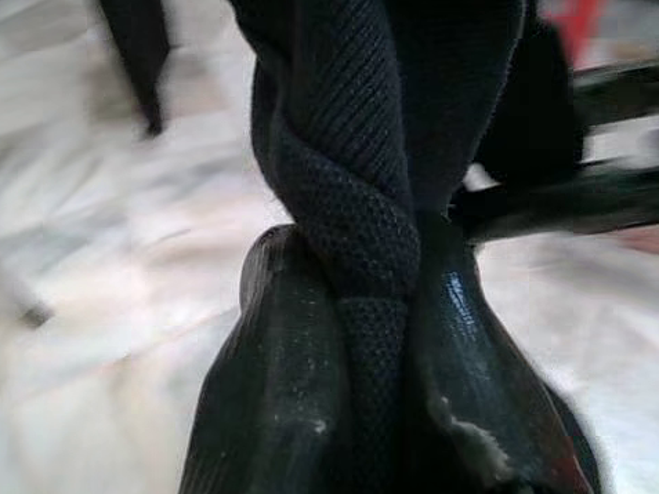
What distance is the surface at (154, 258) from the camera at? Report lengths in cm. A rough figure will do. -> 104
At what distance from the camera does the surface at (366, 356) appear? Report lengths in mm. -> 64
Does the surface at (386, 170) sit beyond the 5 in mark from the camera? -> No
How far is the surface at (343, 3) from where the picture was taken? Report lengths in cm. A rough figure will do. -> 6
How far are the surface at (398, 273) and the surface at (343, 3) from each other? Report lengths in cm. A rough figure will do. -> 3
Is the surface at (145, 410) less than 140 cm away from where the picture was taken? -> Yes
